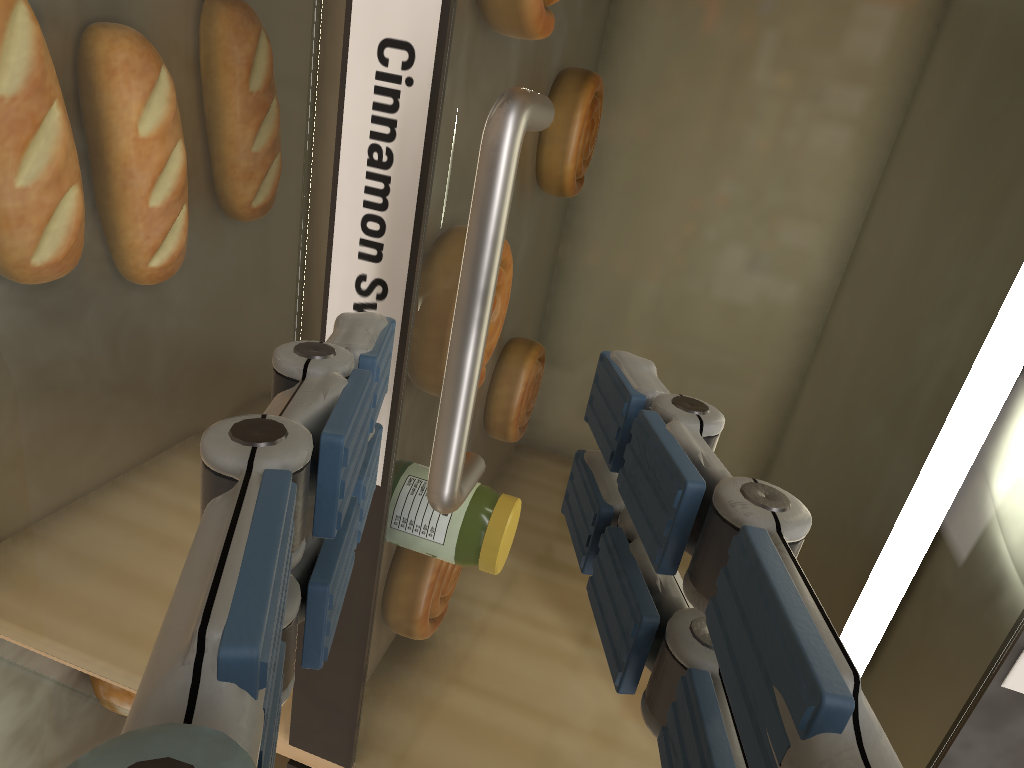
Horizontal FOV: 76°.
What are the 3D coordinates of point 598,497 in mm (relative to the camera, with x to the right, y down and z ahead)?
(20, 26, 150)

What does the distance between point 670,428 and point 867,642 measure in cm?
31.1

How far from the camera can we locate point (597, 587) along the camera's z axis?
0.461 ft

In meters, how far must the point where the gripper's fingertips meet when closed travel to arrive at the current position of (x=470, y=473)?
0.114

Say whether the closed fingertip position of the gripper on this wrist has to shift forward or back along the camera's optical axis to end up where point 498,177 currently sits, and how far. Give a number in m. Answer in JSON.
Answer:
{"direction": "forward", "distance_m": 0.042}

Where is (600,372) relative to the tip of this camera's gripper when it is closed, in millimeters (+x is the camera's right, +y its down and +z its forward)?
(27, -20, 9)

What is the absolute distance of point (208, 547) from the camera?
2.96 inches

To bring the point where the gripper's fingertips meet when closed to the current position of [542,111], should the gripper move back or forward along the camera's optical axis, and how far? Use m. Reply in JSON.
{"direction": "forward", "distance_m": 0.057}

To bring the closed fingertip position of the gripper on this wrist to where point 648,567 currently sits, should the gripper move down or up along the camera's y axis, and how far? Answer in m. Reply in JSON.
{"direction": "down", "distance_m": 0.019}

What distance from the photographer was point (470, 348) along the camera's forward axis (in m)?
0.211

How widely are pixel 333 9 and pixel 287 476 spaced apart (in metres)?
0.736

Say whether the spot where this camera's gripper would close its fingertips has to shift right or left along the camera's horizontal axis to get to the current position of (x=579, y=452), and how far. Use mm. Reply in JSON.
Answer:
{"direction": "right", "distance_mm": 23}

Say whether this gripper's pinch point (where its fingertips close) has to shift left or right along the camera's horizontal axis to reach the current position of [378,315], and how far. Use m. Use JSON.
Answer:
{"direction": "left", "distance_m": 0.025}

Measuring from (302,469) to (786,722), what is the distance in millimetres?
68

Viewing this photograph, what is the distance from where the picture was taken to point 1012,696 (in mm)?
255

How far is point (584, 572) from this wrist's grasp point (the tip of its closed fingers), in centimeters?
3.6

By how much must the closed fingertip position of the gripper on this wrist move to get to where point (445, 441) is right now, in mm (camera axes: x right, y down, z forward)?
(-17, 3, 76)

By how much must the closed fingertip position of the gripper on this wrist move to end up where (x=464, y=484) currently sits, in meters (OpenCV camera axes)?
(-0.013, 0.022, 0.104)

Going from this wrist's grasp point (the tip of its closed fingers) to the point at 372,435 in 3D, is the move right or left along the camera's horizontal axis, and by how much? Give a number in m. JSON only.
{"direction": "left", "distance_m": 0.028}

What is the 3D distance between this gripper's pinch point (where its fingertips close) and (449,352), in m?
0.074
